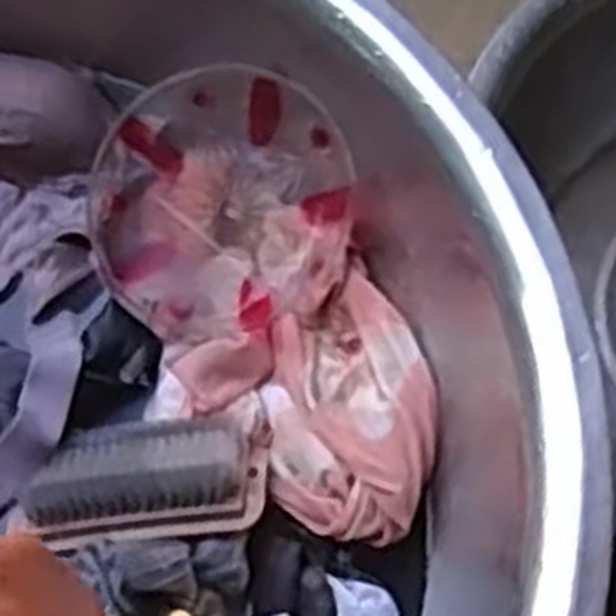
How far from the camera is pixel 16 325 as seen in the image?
2.194 feet

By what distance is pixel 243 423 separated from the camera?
0.644 m

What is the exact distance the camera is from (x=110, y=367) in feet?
2.186

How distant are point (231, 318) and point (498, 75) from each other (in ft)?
0.668

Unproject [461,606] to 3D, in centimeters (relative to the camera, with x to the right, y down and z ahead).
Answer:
(7.2, 14.0, 59.6)

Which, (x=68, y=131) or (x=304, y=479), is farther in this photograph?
(x=68, y=131)

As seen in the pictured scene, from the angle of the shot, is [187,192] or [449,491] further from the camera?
[187,192]

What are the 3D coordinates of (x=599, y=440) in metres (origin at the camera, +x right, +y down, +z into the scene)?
(0.126, 0.057, 0.552)

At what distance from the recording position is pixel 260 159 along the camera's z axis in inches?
27.89

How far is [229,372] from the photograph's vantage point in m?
0.659

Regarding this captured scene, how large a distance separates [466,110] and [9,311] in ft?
0.871

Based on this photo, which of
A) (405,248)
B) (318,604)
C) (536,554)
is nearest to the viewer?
(536,554)

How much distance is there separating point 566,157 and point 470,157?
0.200 meters

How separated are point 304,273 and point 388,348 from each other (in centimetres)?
6.2

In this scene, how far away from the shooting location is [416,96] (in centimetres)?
62.9

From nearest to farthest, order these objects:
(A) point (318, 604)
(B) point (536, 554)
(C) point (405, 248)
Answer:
(B) point (536, 554) < (A) point (318, 604) < (C) point (405, 248)

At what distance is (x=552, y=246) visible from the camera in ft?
1.966

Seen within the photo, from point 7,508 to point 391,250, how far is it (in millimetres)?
243

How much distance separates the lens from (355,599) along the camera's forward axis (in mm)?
613

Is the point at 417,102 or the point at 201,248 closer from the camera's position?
the point at 417,102

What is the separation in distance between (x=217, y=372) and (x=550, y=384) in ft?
0.583

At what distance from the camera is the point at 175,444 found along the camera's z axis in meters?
0.627

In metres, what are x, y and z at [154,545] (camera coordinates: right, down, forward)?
(-0.074, 0.114, 0.601)
